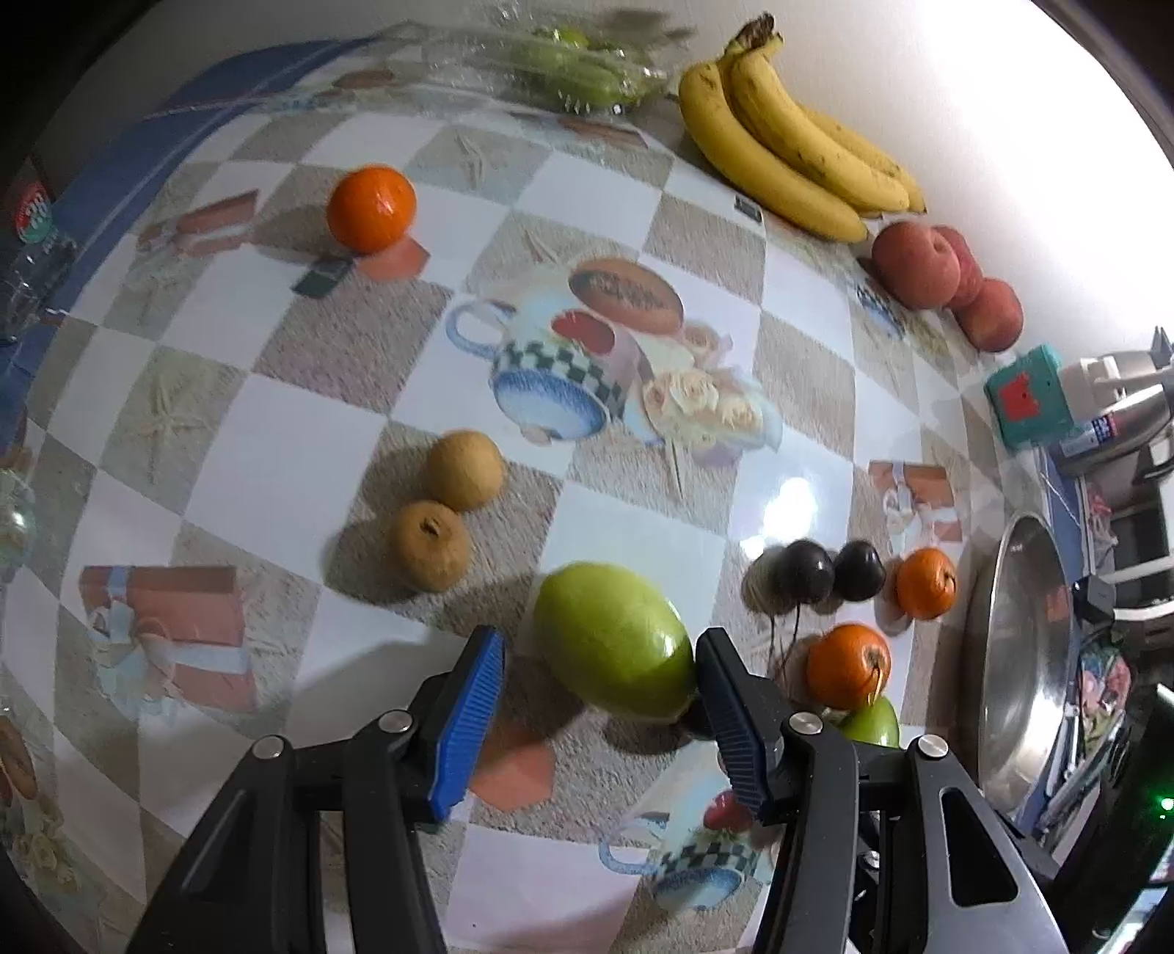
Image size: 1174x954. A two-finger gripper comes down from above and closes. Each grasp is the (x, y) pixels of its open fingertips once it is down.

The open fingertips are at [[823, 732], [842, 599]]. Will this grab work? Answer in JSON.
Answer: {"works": true}

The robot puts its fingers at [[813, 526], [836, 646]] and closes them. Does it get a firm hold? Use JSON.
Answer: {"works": false, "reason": "finger_hits_object"}

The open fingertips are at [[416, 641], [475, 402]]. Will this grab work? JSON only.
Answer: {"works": true}

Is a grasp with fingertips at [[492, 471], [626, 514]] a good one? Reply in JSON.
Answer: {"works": false, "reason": "finger_hits_object"}

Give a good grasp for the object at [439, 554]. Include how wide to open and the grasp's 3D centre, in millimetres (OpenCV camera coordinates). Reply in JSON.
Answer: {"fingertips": [[383, 487], [516, 545]], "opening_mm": 47, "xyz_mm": [-46, 0, 136]}

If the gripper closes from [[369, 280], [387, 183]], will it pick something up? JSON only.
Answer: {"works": true}

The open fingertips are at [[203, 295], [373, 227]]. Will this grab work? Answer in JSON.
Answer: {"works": false, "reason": "finger_hits_object"}

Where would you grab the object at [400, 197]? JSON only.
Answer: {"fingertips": [[307, 246], [442, 212]]}

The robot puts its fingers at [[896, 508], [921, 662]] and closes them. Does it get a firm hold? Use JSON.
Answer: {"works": true}

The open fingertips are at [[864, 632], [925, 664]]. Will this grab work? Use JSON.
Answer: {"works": false, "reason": "misses"}

